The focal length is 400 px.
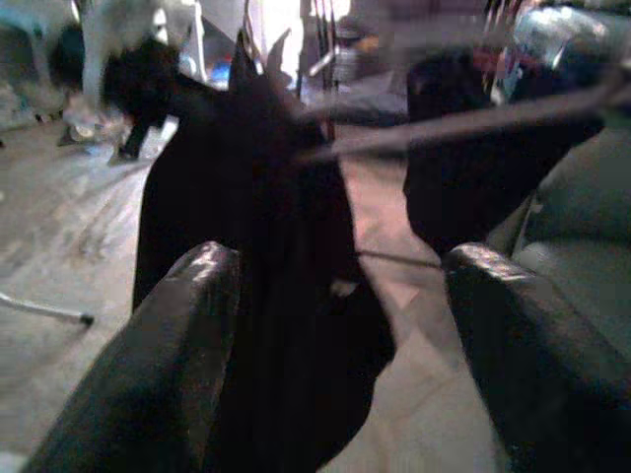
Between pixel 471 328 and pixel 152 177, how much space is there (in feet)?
0.779

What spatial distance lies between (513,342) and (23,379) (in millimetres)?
1090

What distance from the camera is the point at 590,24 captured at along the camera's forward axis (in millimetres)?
914

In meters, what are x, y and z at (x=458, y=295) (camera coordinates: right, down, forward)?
(0.034, 0.015, 0.093)

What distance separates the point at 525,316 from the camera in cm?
6.8

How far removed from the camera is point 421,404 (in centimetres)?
85.7

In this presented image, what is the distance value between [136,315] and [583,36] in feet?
3.674

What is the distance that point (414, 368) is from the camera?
91.9cm

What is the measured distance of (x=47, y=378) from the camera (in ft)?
2.842

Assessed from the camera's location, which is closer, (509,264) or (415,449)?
(509,264)

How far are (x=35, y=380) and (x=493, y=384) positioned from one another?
106.6cm

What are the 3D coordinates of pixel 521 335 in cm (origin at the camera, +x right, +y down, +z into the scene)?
(3.5, 1.8, 6.7)

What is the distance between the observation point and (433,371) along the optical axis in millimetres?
915

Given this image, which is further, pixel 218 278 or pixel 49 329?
pixel 49 329

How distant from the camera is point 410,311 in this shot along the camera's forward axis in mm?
1047

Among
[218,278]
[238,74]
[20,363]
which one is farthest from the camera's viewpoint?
[20,363]

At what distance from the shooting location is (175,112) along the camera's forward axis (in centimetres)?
23.5

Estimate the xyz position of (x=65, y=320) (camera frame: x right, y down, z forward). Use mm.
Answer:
(-625, 222, 978)

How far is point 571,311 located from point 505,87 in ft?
1.889

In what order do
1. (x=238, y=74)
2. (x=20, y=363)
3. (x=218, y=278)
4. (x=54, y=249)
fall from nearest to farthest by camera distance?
(x=218, y=278)
(x=238, y=74)
(x=20, y=363)
(x=54, y=249)

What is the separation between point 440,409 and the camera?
0.852m

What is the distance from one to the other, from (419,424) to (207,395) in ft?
2.884
